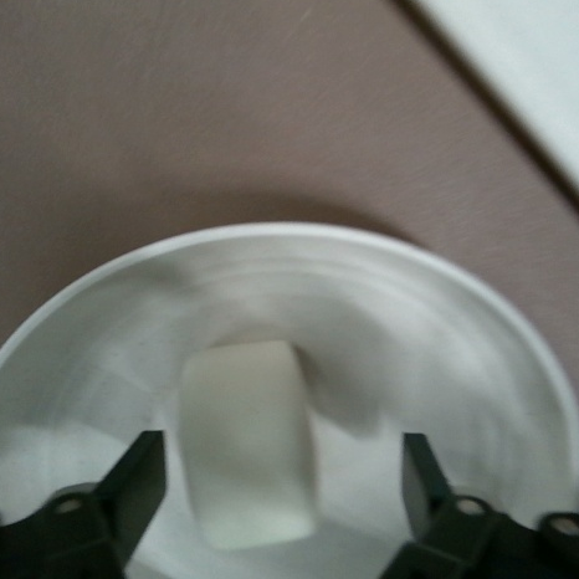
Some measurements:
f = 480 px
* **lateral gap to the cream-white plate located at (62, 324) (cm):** left 6.5
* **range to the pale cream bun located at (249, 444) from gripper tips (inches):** 1.2
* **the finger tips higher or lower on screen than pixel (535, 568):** higher
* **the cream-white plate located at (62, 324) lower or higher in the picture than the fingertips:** higher
